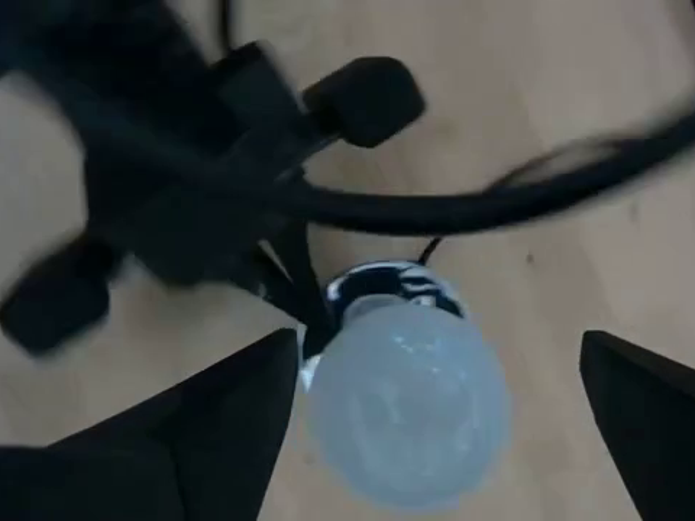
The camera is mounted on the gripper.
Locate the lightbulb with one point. <411, 398>
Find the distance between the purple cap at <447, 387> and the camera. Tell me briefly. I don't see the purple cap anywhere in the frame.
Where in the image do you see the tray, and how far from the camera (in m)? I can't find the tray in this picture.
